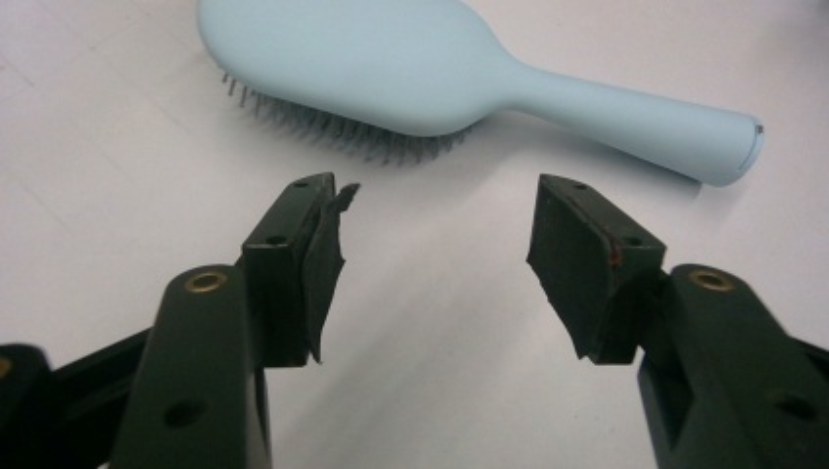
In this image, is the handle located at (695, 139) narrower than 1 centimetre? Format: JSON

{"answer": false}

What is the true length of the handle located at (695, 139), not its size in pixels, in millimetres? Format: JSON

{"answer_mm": 97}

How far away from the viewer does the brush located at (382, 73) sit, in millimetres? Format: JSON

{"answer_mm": 156}

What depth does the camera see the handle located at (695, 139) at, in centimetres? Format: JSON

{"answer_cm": 16.7}

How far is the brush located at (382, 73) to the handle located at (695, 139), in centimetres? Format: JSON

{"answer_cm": 12.5}

